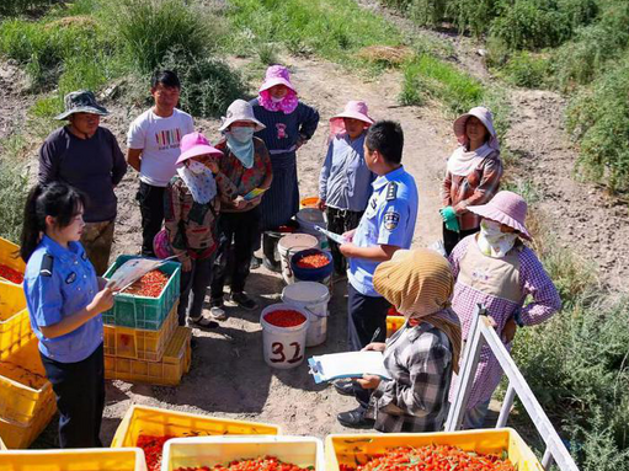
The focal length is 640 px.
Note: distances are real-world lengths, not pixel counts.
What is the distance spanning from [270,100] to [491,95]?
6690 mm

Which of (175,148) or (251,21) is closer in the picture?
(175,148)

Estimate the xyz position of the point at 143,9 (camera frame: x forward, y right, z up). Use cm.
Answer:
(1015, -272, 359)

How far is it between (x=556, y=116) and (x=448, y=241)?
6540mm

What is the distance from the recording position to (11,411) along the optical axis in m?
3.83

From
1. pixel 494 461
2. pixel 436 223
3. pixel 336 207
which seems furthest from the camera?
pixel 436 223

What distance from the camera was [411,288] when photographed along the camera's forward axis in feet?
9.50

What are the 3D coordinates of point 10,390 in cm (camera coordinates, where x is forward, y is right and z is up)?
(379, -186, -95)

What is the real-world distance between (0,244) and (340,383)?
9.72 ft

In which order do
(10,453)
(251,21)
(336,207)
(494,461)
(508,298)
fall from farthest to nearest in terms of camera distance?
(251,21) → (336,207) → (508,298) → (494,461) → (10,453)

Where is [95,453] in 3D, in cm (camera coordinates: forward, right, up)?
(224, -79, -79)

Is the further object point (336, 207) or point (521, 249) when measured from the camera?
point (336, 207)

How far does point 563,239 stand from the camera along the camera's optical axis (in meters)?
7.22

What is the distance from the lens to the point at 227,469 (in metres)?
2.47

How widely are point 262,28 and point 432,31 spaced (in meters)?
5.35

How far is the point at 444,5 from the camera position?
17.8 meters

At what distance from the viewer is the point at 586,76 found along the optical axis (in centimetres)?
1221

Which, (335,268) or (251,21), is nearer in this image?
(335,268)

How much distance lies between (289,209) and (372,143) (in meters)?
2.32

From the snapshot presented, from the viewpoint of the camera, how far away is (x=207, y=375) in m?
4.99

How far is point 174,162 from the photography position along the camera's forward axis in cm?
517

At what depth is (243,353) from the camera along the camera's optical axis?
527cm

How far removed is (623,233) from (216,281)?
4871 mm
